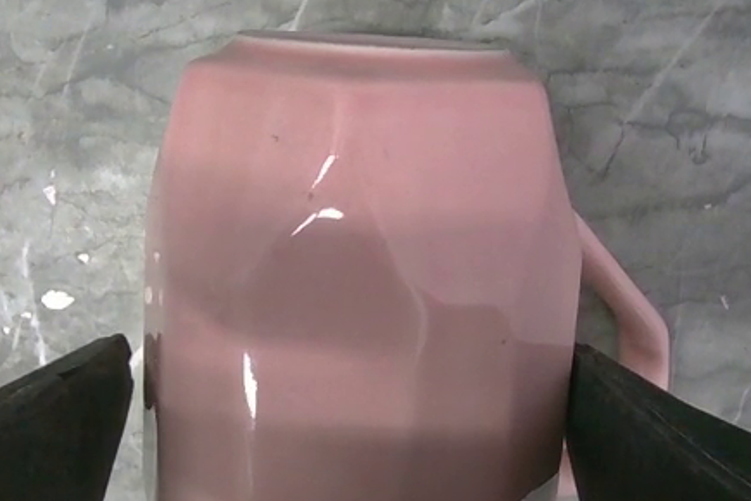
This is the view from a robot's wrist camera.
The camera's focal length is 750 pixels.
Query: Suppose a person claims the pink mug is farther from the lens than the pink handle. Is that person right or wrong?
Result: Wrong
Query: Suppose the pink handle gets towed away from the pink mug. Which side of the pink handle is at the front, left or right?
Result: Right
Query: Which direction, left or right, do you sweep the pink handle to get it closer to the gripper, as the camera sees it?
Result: Left
